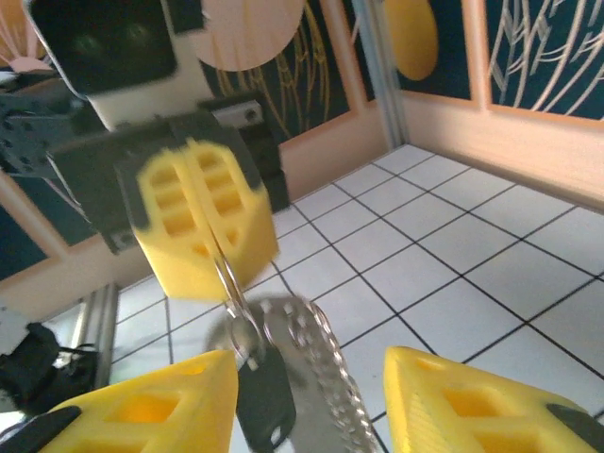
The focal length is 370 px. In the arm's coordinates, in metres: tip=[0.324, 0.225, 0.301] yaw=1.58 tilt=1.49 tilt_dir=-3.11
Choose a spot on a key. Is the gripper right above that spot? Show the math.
Key: pixel (265, 400)
Spot straight below the gripper: below the image
Error right in the image ≈ -0.023 m
Error up in the image ≈ 0.014 m
Image right, in the arm's axes = (cos(yaw), sin(yaw)) = (cos(1.58), sin(1.58)) = (-0.009, 1.000)
Image up, in the arm's axes = (-sin(yaw), cos(yaw)) = (-1.000, -0.009)
Move = error right × image right + error up × image up = -0.023 × (-0.009, 1.000) + 0.014 × (-1.000, -0.009) = (-0.014, -0.023) m
New position = tip + move = (0.324, 0.225) + (-0.014, -0.023) = (0.310, 0.202) m
Distance to move = √((-0.014)² + (-0.023)²) = 0.027 m
Lined up (within 0.02 m)? 0.027 ≥ 0.02, so no
